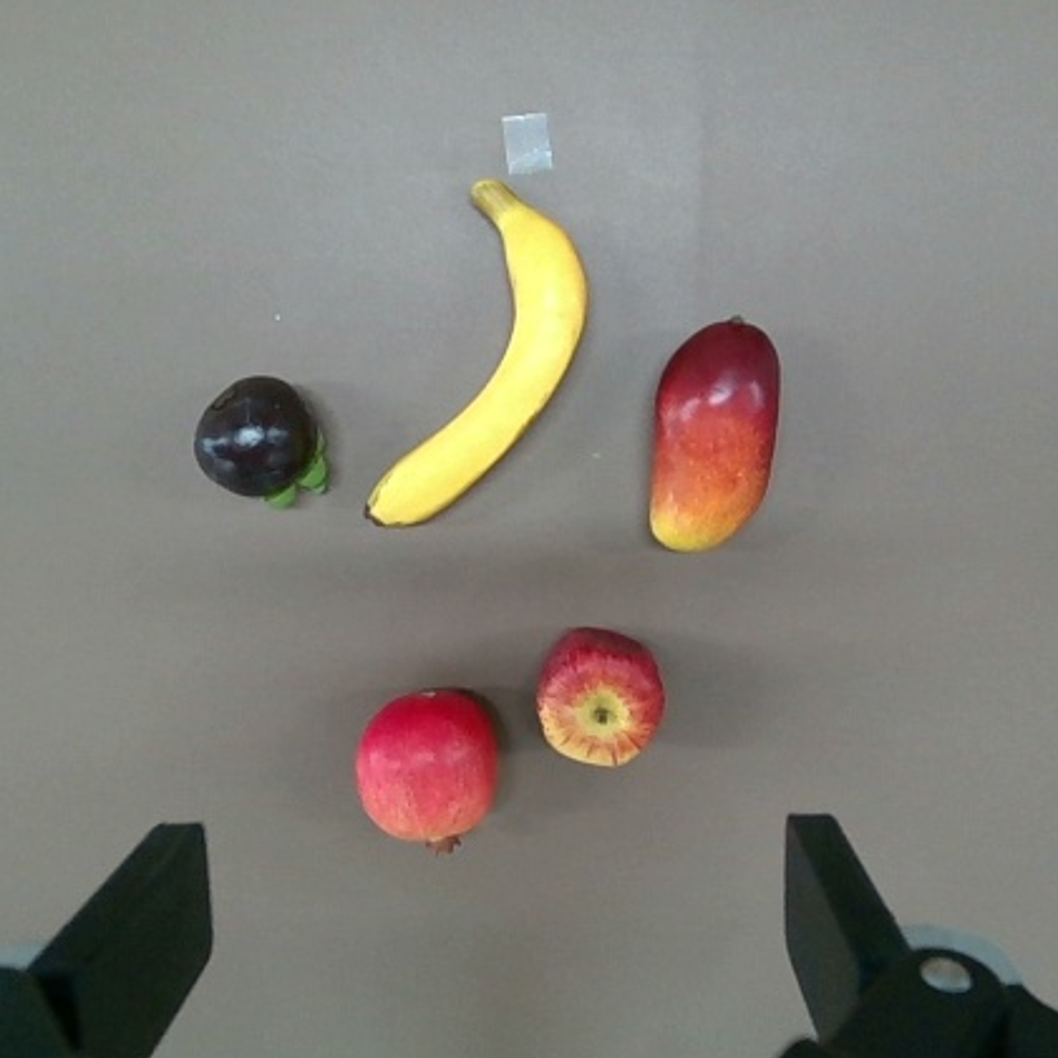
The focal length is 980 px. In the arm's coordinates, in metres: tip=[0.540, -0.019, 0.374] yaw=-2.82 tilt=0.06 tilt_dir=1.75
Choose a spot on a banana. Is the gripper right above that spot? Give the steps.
Banana: at (512, 361)
Where the gripper would land: (552, 479)
Gap right in the image ~ -0.019 m
Gap up in the image ~ 0.066 m
Image right, in the arm's axes = (cos(yaw), sin(yaw)) = (cos(-2.82), sin(-2.82)) = (-0.949, -0.316)
Image up, in the arm's axes = (-sin(yaw), cos(yaw)) = (0.316, -0.949)
Move = gap right * image right + gap up * image up = -0.019 * (-0.949, -0.316) + 0.066 * (0.316, -0.949) = (0.039, -0.057) m
Target = tip + move = (0.540, -0.019) + (0.039, -0.057) = (0.579, -0.076) m
Length of the move = sqrt(0.039**2 + (-0.057)**2) = 0.069 m
Lined up (within 0.02 m)? 0.069 >= 0.02, so no
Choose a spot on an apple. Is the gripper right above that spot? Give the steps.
Apple: at (600, 696)
Where the gripper would land: (552, 479)
Gap right in the image ~ 0.023 m
Gap up in the image ~ -0.101 m
Image right, in the arm's axes = (cos(yaw), sin(yaw)) = (cos(-2.82), sin(-2.82)) = (-0.949, -0.316)
Image up, in the arm's axes = (-sin(yaw), cos(yaw)) = (0.316, -0.949)
Move = gap right * image right + gap up * image up = 0.023 * (-0.949, -0.316) + (-0.101) * (0.316, -0.949) = (-0.054, 0.089) m
Target = tip + move = (0.540, -0.019) + (-0.054, 0.089) = (0.486, 0.070) m
Length of the move = sqrt((-0.054)**2 + 0.089**2) = 0.104 m
Lined up (within 0.02 m)? 0.104 >= 0.02, so no
